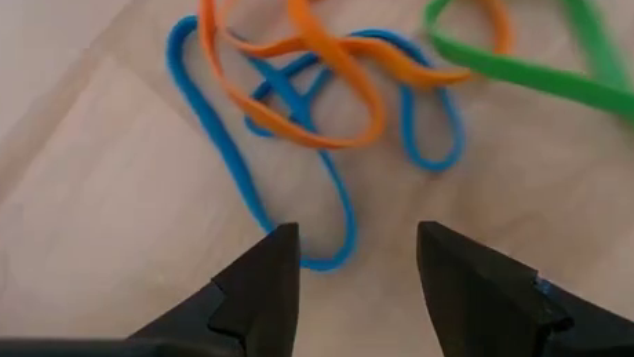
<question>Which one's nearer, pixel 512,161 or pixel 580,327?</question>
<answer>pixel 580,327</answer>
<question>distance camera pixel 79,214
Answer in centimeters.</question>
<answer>13</answer>
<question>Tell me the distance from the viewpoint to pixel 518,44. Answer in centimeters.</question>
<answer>11</answer>
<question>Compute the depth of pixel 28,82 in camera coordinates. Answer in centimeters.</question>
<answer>13</answer>
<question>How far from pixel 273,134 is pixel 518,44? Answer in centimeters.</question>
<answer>7</answer>
